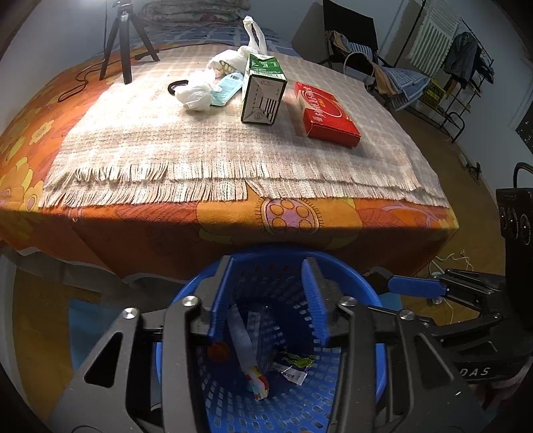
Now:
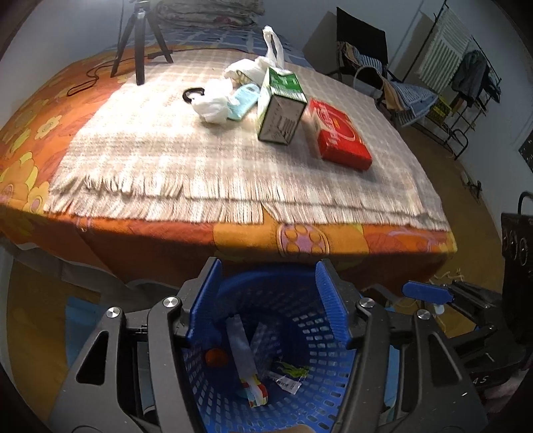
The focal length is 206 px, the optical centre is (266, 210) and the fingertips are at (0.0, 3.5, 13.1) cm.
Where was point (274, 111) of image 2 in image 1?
[255, 92]
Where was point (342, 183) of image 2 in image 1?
[331, 159]
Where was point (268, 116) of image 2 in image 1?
[249, 98]
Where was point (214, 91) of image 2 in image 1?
[197, 80]
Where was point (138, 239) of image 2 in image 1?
[125, 223]
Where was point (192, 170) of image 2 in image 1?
[177, 155]
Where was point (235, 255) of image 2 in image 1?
[221, 234]
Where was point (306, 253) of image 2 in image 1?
[294, 228]
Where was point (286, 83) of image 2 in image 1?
[267, 66]
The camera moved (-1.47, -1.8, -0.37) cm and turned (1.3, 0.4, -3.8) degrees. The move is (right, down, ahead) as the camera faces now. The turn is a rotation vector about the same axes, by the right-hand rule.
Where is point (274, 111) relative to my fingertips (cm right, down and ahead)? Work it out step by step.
Match in image 1: (255, 92)
Lens distortion: too large to triangulate
Depth by eye: about 20.7 cm
Right of the camera: about 0.9 cm
Down from the camera: about -10.8 cm
Offset = (right, down, depth) - fingertips = (0.9, -10.8, 20.7) - (0.0, 3.5, 13.1) = (0.9, -14.3, 7.6) cm
Would the fingertips close on that exact spot? no
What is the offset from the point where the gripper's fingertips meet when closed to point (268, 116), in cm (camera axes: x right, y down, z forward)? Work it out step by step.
Match in image 1: (249, 98)
Lens distortion: too large to triangulate
Depth by eye: about 21.3 cm
Right of the camera: about 0.2 cm
Down from the camera: about -10.5 cm
Offset = (right, down, depth) - fingertips = (0.2, -10.5, 21.3) - (0.0, 3.5, 13.1) = (0.2, -14.0, 8.2) cm
Would the fingertips close on that exact spot? no
